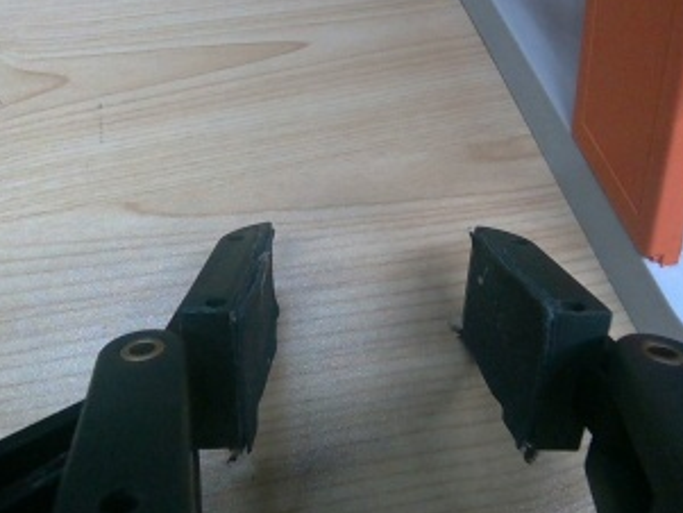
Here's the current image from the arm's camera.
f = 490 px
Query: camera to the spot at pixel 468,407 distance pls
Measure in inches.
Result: 4.0 in
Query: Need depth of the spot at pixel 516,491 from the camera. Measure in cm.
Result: 9.5 cm
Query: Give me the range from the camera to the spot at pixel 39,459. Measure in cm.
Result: 6.2 cm
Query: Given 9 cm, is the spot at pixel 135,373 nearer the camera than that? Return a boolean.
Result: true
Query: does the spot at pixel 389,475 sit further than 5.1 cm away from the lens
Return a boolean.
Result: true
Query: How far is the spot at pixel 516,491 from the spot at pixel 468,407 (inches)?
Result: 0.7 in
